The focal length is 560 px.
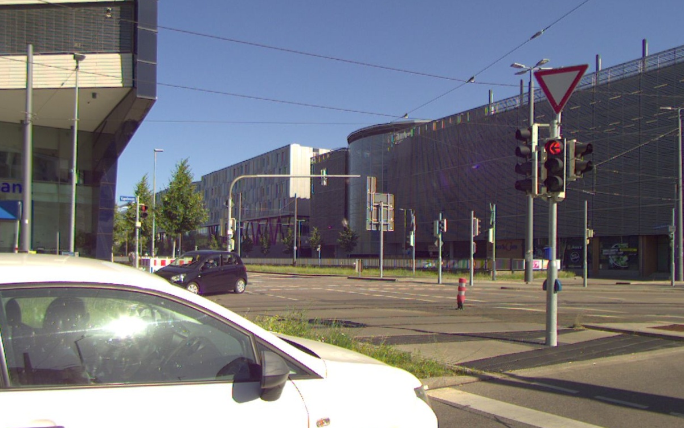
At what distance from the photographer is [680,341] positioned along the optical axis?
988 cm

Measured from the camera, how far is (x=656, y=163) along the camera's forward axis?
214 ft

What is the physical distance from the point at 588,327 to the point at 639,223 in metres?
61.4

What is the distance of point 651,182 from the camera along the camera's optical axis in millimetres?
65406

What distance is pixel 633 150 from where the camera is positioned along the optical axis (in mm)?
66719

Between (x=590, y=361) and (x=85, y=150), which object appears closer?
(x=590, y=361)

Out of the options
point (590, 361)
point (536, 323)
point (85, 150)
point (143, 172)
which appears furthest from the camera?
point (143, 172)

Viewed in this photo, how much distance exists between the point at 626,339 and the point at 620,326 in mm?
1320

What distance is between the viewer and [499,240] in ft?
268

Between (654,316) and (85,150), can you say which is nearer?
(654,316)

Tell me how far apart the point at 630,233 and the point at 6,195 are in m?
63.6

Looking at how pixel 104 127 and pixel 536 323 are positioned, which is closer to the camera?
pixel 536 323

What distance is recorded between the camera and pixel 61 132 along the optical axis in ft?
105

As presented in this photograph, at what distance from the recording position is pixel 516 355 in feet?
26.3

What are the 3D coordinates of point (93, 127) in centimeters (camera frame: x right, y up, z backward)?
(-1501, 499, -3272)

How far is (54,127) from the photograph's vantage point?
31.7 meters

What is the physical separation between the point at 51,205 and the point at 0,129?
21.7ft

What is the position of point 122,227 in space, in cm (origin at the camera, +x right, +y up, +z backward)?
(-2137, -121, -5241)

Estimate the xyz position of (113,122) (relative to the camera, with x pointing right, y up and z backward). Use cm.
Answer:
(-1319, 505, -3131)

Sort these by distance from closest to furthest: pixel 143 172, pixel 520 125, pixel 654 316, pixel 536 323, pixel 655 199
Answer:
pixel 520 125 → pixel 536 323 → pixel 654 316 → pixel 143 172 → pixel 655 199

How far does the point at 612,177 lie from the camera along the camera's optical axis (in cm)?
6883

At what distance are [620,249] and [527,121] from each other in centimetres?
6520

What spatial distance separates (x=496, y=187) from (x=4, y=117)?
6635cm
